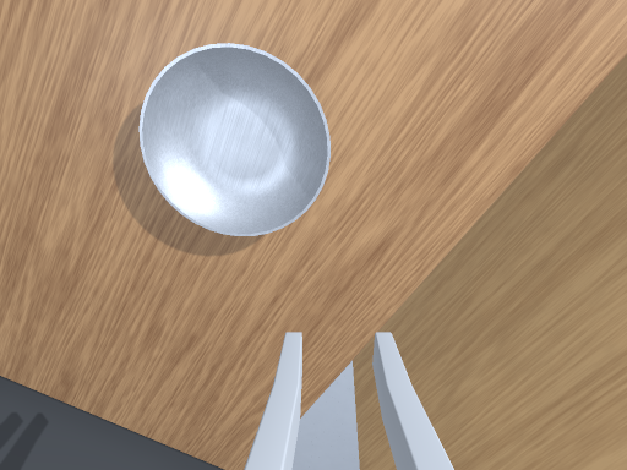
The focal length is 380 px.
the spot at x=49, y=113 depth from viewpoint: 39.5 centimetres
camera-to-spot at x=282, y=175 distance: 40.7 centimetres
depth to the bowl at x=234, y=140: 39.4 centimetres
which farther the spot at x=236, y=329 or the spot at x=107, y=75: The spot at x=236, y=329
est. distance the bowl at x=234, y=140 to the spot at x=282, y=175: 6.1 centimetres
